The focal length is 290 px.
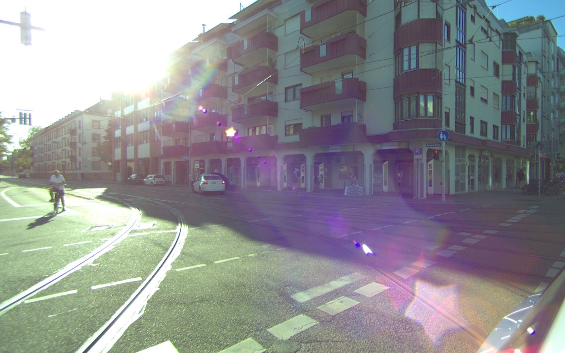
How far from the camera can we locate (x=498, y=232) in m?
7.35

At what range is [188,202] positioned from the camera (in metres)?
15.6

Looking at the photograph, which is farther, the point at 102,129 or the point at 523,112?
the point at 102,129

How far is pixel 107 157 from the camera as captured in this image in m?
64.8

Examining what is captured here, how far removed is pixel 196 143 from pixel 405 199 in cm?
2245

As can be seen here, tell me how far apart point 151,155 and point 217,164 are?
11.9 m

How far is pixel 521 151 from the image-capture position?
2855cm

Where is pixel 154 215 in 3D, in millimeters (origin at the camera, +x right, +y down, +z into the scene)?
(-4586, 1499, 10768)

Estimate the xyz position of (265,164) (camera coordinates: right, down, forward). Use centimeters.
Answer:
(-146, -91, 3257)

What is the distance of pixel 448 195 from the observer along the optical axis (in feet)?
60.4

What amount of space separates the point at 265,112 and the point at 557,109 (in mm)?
52279

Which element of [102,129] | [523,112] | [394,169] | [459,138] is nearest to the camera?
[459,138]

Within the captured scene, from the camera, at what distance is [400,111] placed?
1835 cm

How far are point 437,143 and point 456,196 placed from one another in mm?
3790

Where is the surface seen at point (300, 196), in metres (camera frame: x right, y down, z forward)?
(1.44, 1.50, 19.82)

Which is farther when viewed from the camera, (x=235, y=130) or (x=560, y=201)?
(x=235, y=130)

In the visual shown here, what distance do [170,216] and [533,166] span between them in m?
50.0

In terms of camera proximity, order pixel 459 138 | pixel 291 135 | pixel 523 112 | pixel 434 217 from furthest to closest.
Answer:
pixel 523 112, pixel 291 135, pixel 459 138, pixel 434 217

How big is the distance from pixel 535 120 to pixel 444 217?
35.6 metres

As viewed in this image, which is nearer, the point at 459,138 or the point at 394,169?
the point at 459,138

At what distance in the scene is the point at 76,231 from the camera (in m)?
8.12

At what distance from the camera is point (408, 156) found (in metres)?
22.6

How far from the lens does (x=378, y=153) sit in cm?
2322
